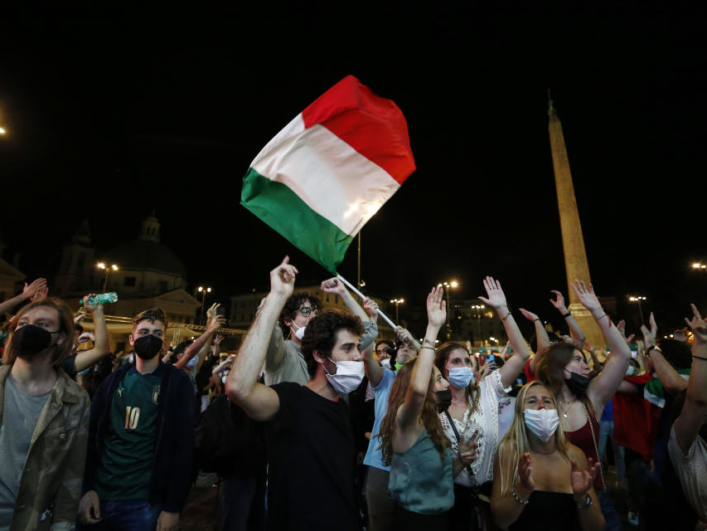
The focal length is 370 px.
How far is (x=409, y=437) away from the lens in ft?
9.01

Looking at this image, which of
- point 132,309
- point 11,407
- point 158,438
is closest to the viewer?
point 11,407

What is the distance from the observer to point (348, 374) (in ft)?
7.60

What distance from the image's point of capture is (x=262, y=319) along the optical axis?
6.67ft

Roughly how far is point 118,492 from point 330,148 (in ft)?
12.9

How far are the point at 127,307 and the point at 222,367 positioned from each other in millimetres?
63497

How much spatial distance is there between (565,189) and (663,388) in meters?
17.8

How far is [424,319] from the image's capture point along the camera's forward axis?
70.9m

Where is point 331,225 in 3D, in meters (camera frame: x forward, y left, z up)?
(4.39, 0.26, 0.49)

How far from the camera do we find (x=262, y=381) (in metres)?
4.33

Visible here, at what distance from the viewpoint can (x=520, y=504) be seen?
2.51m

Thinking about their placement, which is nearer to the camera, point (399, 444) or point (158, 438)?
point (399, 444)

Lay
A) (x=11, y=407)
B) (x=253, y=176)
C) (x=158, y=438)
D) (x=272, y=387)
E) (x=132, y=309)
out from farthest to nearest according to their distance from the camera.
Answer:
(x=132, y=309) > (x=253, y=176) > (x=158, y=438) > (x=11, y=407) > (x=272, y=387)

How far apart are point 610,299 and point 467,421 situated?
79.8 metres

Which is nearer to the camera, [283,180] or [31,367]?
[31,367]

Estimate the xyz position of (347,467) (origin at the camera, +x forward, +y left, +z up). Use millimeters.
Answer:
(2150, 31, -1183)

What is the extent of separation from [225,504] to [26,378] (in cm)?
186

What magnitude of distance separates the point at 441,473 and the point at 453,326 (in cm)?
4348

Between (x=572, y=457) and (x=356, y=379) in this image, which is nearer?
(x=356, y=379)

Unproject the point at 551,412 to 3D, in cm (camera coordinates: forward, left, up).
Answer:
(280, -156, -116)

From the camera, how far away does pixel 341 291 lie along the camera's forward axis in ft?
11.8

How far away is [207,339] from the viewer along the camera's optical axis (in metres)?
4.84

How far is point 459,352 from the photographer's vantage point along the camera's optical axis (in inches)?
147
